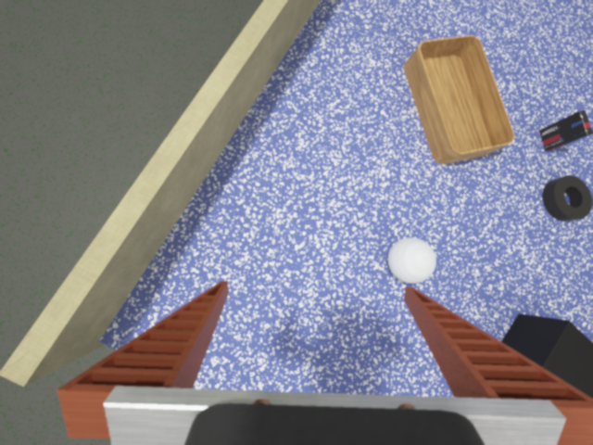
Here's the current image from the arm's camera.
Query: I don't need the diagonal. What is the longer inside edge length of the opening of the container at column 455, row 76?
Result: 17 centimeters
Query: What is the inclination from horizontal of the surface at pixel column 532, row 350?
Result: 90 deg
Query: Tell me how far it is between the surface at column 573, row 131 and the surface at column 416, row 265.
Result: 33 centimeters
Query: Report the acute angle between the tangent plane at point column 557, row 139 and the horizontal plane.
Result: 90 deg
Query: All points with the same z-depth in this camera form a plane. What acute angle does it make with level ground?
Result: 14 deg
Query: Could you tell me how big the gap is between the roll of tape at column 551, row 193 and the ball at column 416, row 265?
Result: 23 centimeters
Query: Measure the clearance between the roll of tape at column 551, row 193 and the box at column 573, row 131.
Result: 5 centimeters
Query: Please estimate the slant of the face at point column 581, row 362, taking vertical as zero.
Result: 90 deg
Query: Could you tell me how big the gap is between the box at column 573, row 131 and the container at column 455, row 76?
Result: 9 centimeters
